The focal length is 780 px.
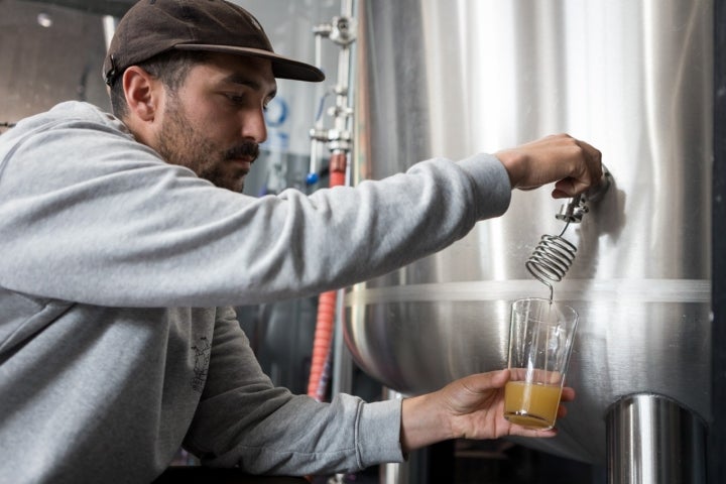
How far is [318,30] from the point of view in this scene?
69.8 inches

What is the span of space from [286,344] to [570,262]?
1.50 m

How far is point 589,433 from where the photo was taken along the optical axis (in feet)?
2.72

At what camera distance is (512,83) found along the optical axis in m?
0.81

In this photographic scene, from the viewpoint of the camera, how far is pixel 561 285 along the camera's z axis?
76cm

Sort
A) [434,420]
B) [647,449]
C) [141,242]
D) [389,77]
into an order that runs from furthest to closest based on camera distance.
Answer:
[389,77] > [434,420] > [647,449] > [141,242]

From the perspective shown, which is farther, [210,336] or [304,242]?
[210,336]

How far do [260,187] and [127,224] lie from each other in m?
1.54

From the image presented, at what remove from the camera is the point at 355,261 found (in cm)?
62

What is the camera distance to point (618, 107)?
2.41 feet

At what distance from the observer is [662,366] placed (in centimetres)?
72

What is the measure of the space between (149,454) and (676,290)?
0.52 m

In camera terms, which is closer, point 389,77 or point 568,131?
point 568,131

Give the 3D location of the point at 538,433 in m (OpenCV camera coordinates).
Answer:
(0.18, 0.19, 0.78)

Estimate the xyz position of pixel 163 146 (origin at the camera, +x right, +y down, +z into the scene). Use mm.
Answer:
(-219, -105, 864)

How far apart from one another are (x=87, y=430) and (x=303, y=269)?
24 centimetres

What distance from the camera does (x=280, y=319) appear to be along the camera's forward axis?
214 centimetres

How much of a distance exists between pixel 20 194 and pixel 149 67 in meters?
0.28

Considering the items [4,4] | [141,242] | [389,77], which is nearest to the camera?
[141,242]

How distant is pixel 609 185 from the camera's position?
28.8 inches

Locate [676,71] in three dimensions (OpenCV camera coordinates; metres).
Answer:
(0.29, -0.16, 0.72)

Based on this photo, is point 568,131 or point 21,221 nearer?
point 21,221

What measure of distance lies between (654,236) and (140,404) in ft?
1.63
